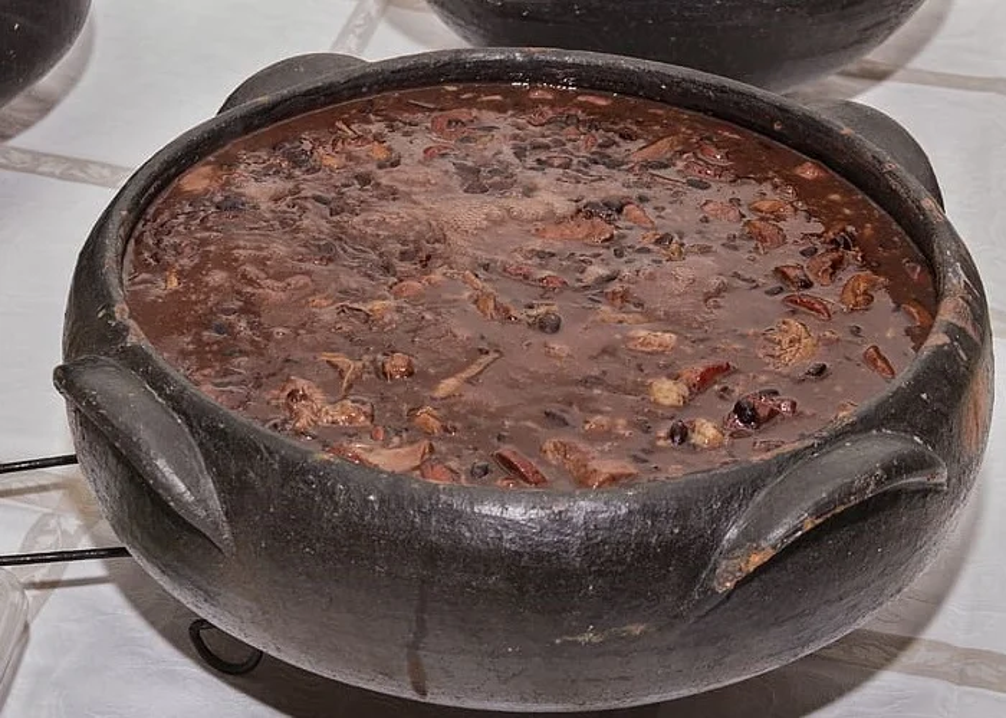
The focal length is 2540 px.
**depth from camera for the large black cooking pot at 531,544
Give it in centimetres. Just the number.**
95.7

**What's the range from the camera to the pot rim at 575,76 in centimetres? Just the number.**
124.3

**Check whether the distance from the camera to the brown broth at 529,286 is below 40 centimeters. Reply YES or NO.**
NO

